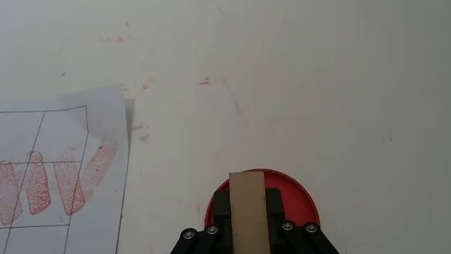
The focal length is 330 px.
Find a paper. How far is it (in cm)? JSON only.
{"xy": [44, 224], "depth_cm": 19.6}
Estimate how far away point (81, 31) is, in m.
0.264
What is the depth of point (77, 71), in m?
0.249
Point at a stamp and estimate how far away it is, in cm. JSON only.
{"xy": [6, 182], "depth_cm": 20.8}
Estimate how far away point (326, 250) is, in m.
0.132
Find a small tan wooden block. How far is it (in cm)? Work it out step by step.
Pixel: (246, 186)
Edge pixels: (231, 220), (266, 219)
Apparent span = sqrt((266 - 231)^2 + (220 - 219)^2) = 35 px
True span ≈ 1.6 cm
Depth = focal length * true span / apparent span = 330 * 1.6 / 35 = 15.1 cm
